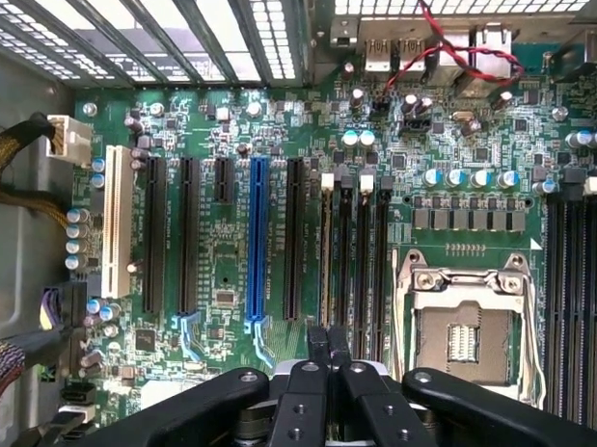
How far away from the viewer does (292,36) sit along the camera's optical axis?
16.3 centimetres

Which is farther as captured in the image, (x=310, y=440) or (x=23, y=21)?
(x=23, y=21)

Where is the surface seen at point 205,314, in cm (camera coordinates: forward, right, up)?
(22.1, -5.4, -5.3)

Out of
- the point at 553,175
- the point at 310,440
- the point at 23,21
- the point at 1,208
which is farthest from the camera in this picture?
the point at 553,175

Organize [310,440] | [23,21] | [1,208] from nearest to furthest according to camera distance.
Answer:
[310,440], [23,21], [1,208]

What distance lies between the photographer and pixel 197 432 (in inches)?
3.38

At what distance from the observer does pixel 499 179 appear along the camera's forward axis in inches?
8.25

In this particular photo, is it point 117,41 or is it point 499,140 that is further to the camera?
point 499,140

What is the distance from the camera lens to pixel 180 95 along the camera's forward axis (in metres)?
0.23

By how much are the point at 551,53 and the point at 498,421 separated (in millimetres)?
206

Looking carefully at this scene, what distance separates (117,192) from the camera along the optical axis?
210 mm

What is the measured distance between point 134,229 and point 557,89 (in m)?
0.25

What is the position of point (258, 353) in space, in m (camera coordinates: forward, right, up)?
(0.202, -0.021, -0.070)

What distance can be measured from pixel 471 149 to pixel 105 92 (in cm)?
21.6

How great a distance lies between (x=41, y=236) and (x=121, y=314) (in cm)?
6.2

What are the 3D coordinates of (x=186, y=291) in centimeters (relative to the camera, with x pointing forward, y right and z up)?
(21.2, -6.3, -3.8)

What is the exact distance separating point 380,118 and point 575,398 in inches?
7.35

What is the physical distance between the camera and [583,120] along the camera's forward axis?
0.21 meters

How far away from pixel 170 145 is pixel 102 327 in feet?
0.38

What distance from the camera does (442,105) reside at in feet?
0.70

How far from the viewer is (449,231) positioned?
0.21m

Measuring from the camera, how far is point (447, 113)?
0.704 ft
